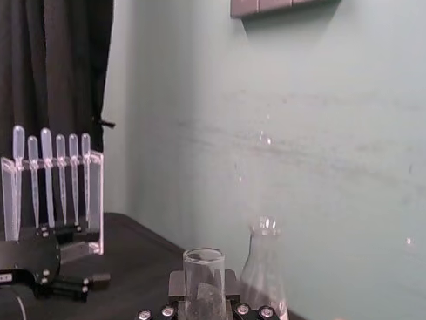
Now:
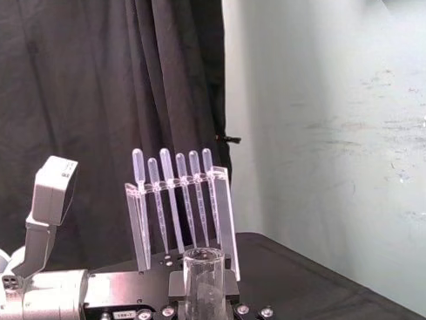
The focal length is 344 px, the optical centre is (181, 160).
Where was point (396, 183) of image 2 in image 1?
[236, 181]
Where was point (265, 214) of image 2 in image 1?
[129, 196]
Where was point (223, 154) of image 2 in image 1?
[96, 135]
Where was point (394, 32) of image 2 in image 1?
[250, 61]
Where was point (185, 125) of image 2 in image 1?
[64, 105]
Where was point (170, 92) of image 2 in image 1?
[52, 69]
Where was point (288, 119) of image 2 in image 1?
[161, 114]
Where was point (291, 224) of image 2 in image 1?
[151, 207]
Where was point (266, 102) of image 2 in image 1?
[143, 94]
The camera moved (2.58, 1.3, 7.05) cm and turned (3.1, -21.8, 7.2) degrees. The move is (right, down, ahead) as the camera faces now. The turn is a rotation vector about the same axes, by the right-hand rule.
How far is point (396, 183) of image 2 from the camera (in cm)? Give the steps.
In image 1: (236, 181)
Lens distortion: small
Corrected for the turn = (236, 181) rotated by (-3.1, 21.8, -7.2) degrees = (391, 187)
Disparity in x = 391 − 396 = -5 px, too small to triangulate
Depth ≈ 74.0 cm
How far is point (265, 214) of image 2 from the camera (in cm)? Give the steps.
In image 1: (129, 196)
Lens distortion: small
Corrected for the turn = (129, 196) rotated by (-3.1, 21.8, -7.2) degrees = (268, 214)
Disparity in x = 268 − 265 = 3 px, too small to triangulate
Depth ≈ 130.7 cm
